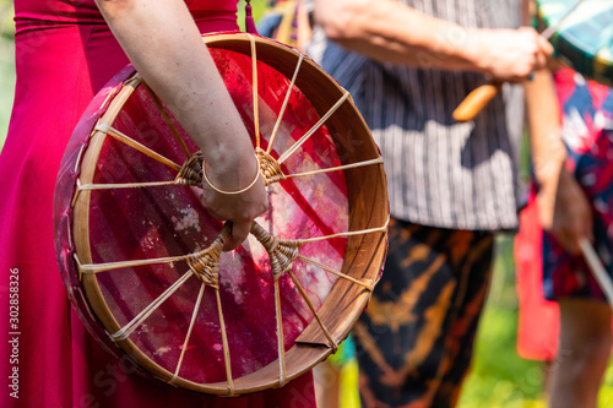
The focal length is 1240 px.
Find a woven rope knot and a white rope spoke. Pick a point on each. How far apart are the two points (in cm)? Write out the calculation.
Woven rope knot: at (209, 260), depth ≈ 138.5 cm
White rope spoke: at (255, 91), depth ≈ 143.2 cm
Difference in the image plane ≈ 19.9 cm
Depth difference = 143.2 − 138.5 = 4.7 cm
Total distance = √(difference in the image plane² + depth difference²) = √(19.9² + 4.7²) = 20.4 cm
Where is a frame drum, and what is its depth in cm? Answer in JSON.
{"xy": [179, 244], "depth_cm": 142.0}
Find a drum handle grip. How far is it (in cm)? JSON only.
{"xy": [476, 101], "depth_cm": 195.0}
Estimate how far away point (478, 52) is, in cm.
194.9
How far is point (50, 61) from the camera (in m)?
1.43
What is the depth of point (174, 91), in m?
1.29
